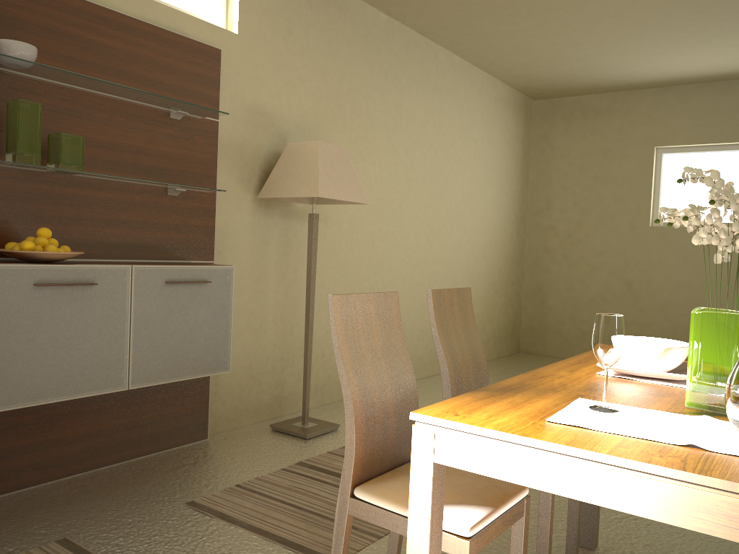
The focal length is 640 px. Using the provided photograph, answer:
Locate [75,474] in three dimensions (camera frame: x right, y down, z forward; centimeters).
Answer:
(-142, 95, 309)

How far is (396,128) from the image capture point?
5224 millimetres

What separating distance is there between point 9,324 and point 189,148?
143 centimetres

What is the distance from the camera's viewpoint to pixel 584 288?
7210 millimetres

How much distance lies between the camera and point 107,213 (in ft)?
10.3

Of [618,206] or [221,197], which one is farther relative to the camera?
[618,206]

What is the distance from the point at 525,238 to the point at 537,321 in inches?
39.0

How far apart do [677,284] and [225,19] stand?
5.20m

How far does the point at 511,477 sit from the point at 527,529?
71cm

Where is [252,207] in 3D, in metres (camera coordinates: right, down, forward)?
(-0.73, -0.43, 3.98)

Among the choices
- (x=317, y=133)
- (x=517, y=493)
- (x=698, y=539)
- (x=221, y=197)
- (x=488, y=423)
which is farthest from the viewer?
(x=317, y=133)

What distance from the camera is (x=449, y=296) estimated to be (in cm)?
246

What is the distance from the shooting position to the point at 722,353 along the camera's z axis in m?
1.56

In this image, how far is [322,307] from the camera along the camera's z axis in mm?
4600

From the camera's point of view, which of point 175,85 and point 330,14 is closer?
point 175,85

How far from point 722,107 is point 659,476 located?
6389 mm

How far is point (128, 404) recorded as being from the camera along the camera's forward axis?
3.30m

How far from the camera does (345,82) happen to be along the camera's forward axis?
4646 mm

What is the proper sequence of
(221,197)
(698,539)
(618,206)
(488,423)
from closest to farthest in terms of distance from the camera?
(488,423) → (698,539) → (221,197) → (618,206)

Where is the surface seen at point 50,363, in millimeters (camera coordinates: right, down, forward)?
(-1295, 354, 2602)

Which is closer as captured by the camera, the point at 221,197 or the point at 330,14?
the point at 221,197

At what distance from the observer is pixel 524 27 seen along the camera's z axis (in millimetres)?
5159

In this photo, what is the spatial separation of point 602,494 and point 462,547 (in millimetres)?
515
